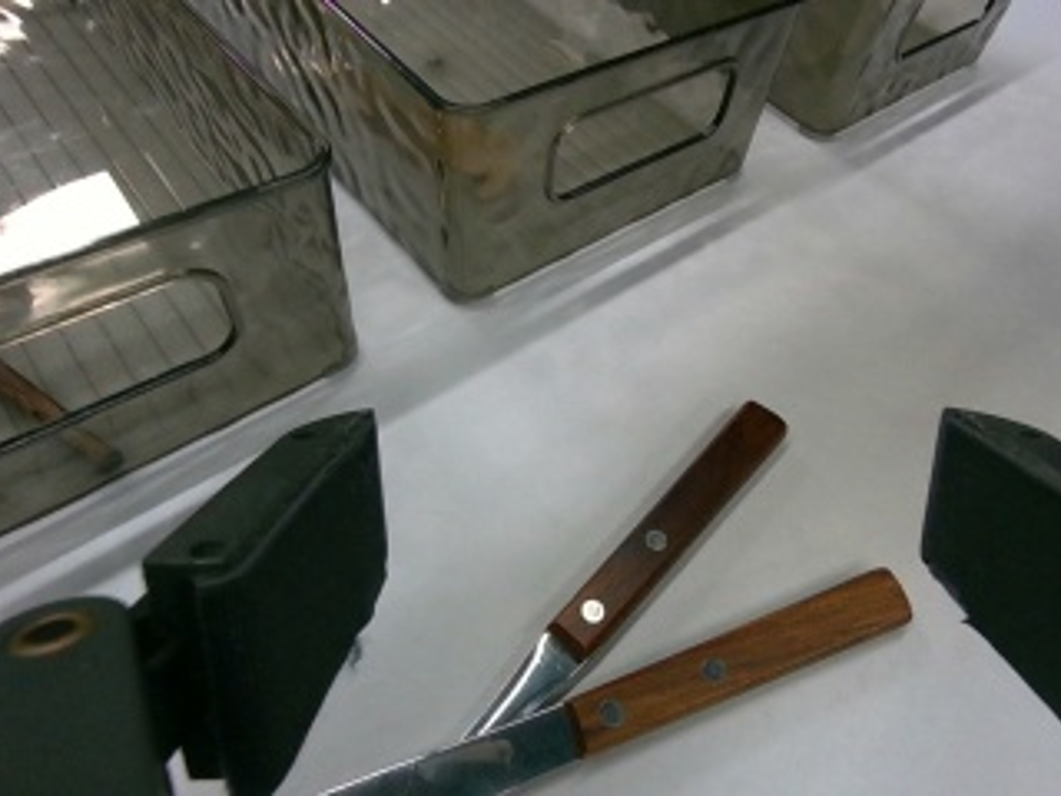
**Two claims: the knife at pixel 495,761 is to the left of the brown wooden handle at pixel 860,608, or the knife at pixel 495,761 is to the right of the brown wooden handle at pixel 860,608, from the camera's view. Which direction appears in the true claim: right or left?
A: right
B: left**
B

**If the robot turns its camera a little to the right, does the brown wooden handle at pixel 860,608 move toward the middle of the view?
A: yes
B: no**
A

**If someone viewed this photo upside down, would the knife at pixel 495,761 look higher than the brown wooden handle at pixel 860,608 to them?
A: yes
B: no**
A

